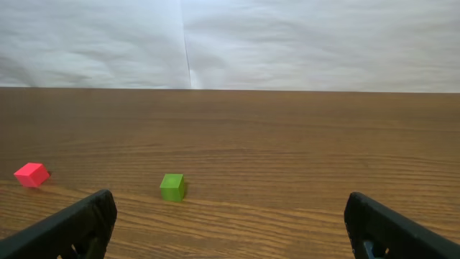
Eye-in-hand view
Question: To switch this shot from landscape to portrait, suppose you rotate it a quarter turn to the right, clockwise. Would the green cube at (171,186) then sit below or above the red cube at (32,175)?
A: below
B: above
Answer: A

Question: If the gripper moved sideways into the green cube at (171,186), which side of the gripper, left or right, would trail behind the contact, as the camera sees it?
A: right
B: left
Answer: A

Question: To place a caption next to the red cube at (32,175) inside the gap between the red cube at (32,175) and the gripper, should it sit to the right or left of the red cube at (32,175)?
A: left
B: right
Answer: B

